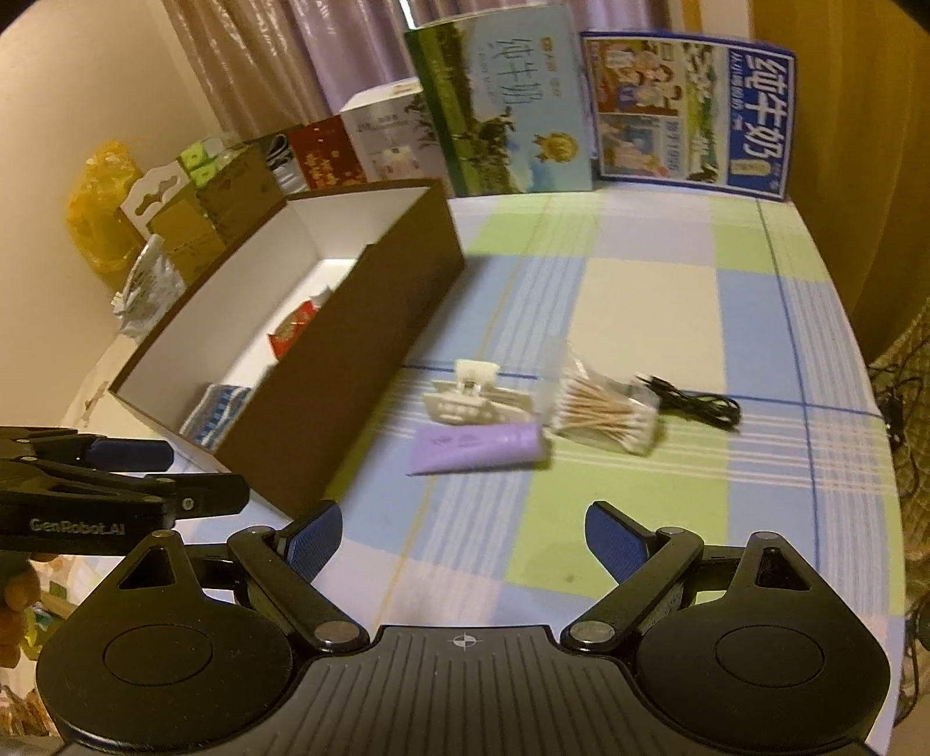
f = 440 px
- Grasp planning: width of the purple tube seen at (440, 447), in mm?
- 33 mm
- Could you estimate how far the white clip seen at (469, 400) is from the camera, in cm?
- 32.0 cm
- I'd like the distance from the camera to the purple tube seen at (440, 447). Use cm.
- 33.4 cm
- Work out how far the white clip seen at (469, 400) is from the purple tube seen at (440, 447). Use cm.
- 4.5 cm
